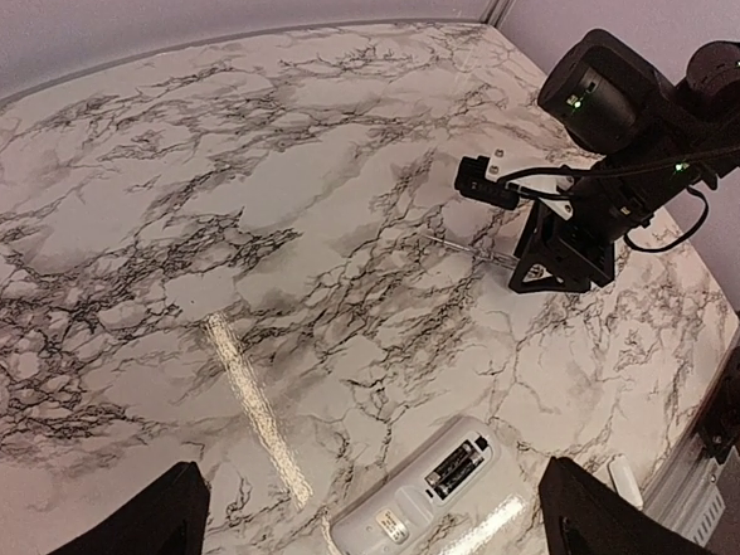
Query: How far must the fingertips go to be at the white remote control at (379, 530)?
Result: about 0.191 metres
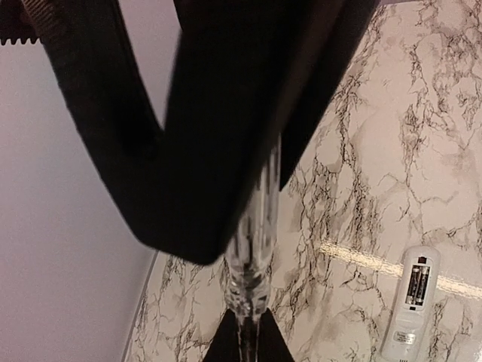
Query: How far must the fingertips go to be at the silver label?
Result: about 0.244 metres
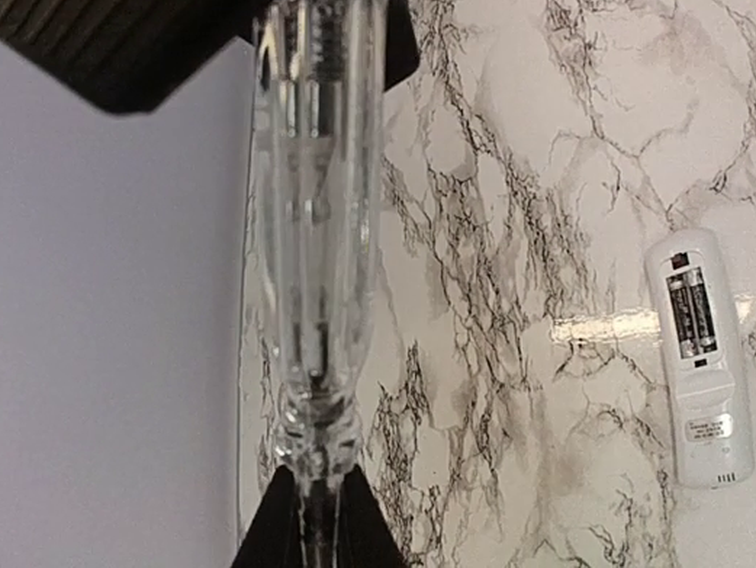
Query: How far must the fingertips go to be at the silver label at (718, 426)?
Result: about 0.226 metres
